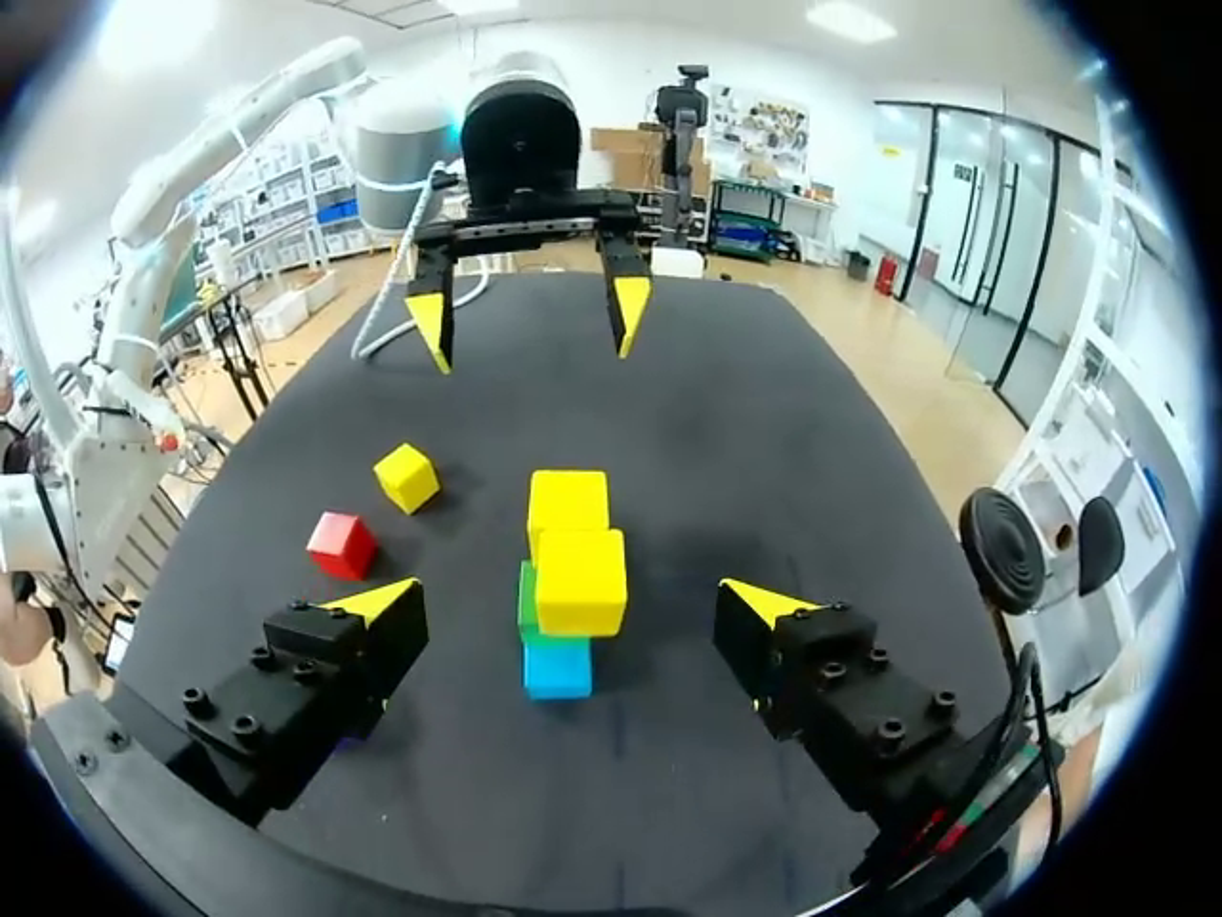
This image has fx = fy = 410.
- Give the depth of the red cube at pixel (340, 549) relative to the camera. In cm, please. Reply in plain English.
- The red cube at pixel (340, 549) sits 19.7 cm from the camera.
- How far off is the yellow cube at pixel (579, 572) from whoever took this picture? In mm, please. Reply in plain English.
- The yellow cube at pixel (579, 572) appears at a camera distance of 131 mm.
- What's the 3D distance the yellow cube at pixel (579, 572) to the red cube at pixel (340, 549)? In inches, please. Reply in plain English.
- Measured in 3D, the distance from the yellow cube at pixel (579, 572) to the red cube at pixel (340, 549) is 6.1 in.
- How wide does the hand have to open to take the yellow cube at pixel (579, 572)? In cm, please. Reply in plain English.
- A gripper closing on the yellow cube at pixel (579, 572) needs an opening of about 2.9 cm.
